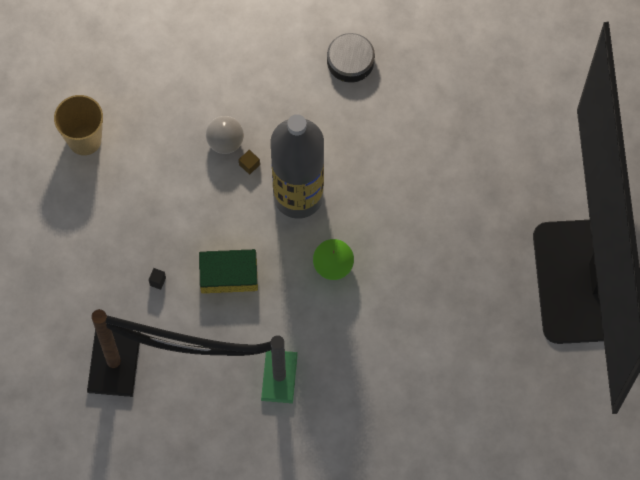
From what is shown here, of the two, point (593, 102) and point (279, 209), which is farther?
point (279, 209)

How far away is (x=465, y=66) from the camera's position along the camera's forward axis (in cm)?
348.5

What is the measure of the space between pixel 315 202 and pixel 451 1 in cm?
48.1

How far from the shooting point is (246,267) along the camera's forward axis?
10.858ft

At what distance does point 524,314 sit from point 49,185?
856 mm

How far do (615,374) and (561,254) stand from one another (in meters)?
0.330

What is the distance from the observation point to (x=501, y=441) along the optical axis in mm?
3245

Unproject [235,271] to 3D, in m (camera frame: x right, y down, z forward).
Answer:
(-0.144, 0.054, 3.307)

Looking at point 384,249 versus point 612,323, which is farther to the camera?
point 384,249

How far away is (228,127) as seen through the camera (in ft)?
11.058

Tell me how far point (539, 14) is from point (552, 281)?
0.515 metres

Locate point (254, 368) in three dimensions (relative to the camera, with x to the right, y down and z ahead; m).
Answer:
(-0.111, 0.217, 3.288)

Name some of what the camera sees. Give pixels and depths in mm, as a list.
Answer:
- sponge (228, 271): 3307 mm
- ball (224, 134): 3368 mm

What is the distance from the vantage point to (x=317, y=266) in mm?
3303

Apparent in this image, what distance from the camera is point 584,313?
3.313 m

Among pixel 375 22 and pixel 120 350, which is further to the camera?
pixel 375 22

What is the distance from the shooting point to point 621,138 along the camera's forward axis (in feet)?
9.660

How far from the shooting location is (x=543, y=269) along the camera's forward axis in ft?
10.959
